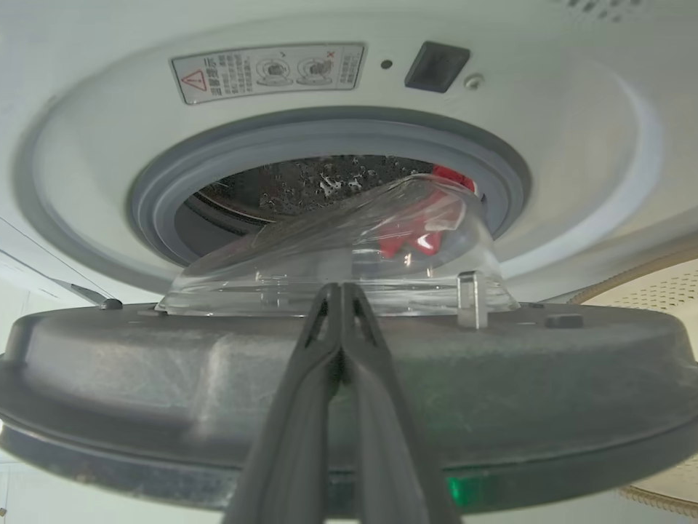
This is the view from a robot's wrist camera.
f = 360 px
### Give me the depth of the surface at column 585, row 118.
That's 18.8cm.

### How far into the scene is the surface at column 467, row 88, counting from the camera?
Around 17.0cm.

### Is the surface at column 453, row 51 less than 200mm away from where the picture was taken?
Yes.

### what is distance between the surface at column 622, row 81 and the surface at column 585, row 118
About 2.9cm, straight-line.

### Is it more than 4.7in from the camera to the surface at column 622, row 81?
Yes.

